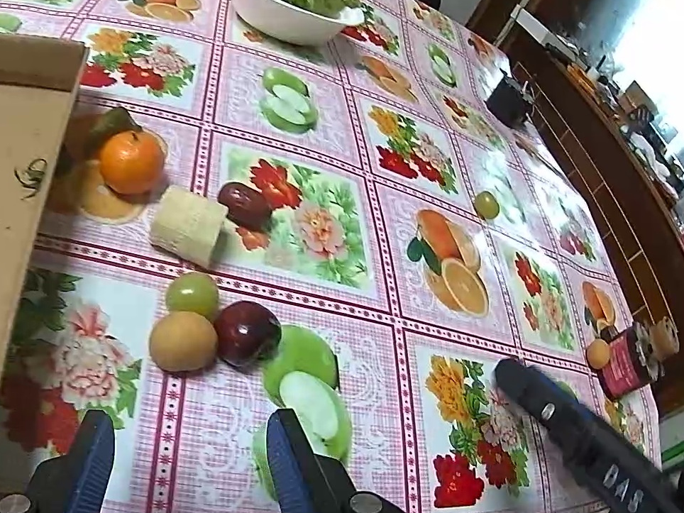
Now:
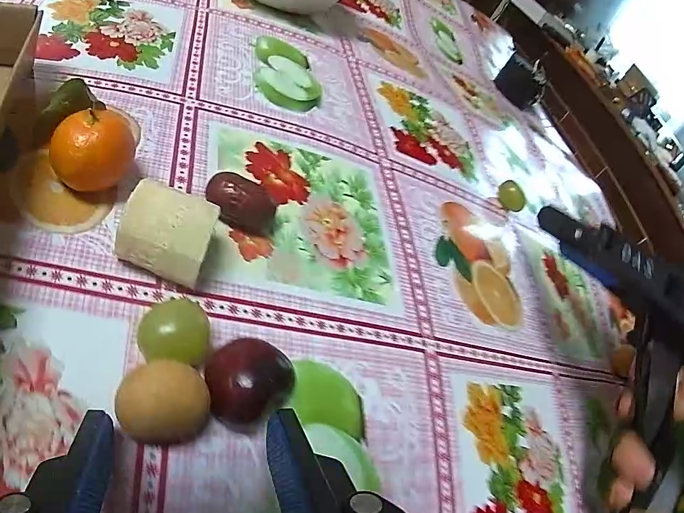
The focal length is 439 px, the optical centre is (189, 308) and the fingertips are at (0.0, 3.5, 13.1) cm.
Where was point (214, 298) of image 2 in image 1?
[222, 276]
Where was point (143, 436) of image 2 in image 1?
[168, 367]
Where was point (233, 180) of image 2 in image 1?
[240, 188]
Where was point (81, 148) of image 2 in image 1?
[125, 161]
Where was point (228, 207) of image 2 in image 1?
[235, 209]
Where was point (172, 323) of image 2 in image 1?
[191, 289]
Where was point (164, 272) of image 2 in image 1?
[185, 255]
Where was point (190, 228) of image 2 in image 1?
[206, 223]
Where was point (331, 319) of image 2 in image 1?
[314, 296]
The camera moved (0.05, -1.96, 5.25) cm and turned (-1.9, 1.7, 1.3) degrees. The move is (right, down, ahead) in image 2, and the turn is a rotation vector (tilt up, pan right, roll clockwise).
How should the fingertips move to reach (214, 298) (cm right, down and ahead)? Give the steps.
In image 1: (222, 276)
Lens distortion: small
Corrected for the turn = (222, 276) rotated by (1.9, -1.7, -1.3) degrees = (208, 261)
Parallax in y = 261 - 298 = -37 px
Pixels from centre = 261 - 308 = -47 px
Depth = (focal length · move down - pixels from centre · move ahead) / parallax = (439 · (-1.96) - (-47) · 5.25) / (-37) = (-860.44 - (-246.75)) / (-37) = -613.69 / (-37) = 16.6 cm
Right of the camera = (x - centre x) · depth / focal length = (214 - 189) · 16.6 / 439 = 0.9 cm
Down from the camera = (y - centre y) · depth / focal length = (298 - 308) · 16.6 / 439 = -0.4 cm
Offset = (right, down, depth) - fingertips = (0.9, -0.4, 16.6) - (0.0, 3.5, 13.1) = (0.9, -3.9, 3.5) cm
Between the fingers? no
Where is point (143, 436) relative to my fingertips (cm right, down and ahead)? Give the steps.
In image 1: (168, 367)
Lens distortion: small
Corrected for the turn = (168, 367) rotated by (1.9, -1.7, -1.3) degrees = (156, 353)
Parallax in y = 353 - 436 = -83 px
Pixels from centre = 353 - 308 = 45 px
Depth = (focal length · move down - pixels from centre · move ahead) / parallax = (439 · (-1.96) - 45 · 5.25) / (-83) = (-860.44 - 236.25) / (-83) = -1096.69 / (-83) = 13.2 cm
Right of the camera = (x - centre x) · depth / focal length = (143 - 189) · 13.2 / 439 = -1.4 cm
Down from the camera = (y - centre y) · depth / focal length = (436 - 308) · 13.2 / 439 = 3.8 cm
Offset = (right, down, depth) - fingertips = (-1.4, 3.8, 13.2) - (0.0, 3.5, 13.1) = (-1.4, 0.3, 0.1) cm
Between the fingers? yes
